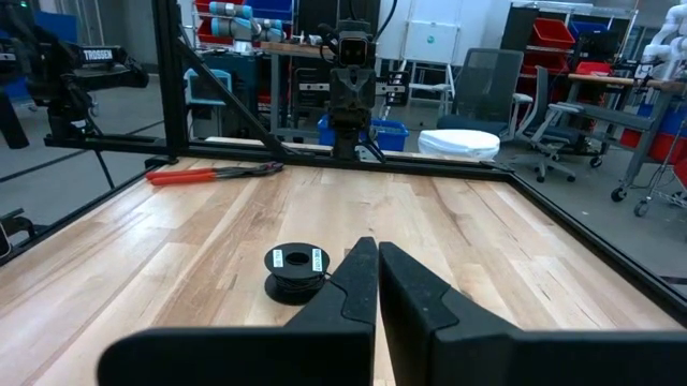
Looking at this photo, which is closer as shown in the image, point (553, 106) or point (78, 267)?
point (78, 267)

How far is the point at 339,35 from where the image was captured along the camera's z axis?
0.562 meters

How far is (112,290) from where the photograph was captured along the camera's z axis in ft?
1.120

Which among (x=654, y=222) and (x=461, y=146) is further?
(x=654, y=222)

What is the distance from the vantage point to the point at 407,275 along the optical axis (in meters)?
0.080

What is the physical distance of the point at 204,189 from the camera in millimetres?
588

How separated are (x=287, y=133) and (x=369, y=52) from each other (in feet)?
7.927

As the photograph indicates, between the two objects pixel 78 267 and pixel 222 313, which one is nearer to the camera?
pixel 222 313

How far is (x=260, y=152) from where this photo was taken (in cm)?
75.3

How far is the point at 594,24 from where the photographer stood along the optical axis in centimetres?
428.8

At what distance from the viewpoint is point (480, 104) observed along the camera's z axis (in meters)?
2.905

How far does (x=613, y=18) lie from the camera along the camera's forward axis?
4.293m

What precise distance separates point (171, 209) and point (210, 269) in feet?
0.581

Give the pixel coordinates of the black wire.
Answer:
(294,286)

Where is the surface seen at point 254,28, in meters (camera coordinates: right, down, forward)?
(-0.633, -1.171, 2.421)

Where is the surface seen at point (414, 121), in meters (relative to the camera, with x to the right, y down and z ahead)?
(0.918, -0.969, 4.575)

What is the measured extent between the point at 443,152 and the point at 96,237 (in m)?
1.615

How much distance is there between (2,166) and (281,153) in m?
2.959
